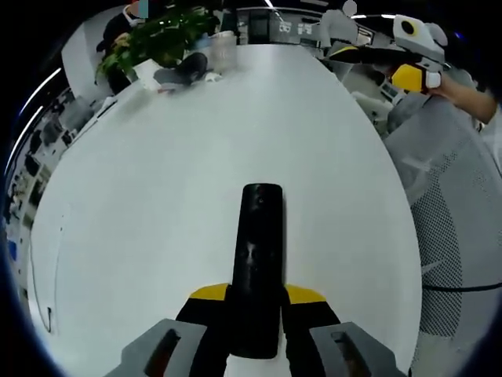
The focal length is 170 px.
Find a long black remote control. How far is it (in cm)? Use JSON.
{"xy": [255, 290], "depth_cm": 10.0}
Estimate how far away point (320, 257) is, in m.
0.136
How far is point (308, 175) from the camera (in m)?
0.180
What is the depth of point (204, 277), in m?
0.129
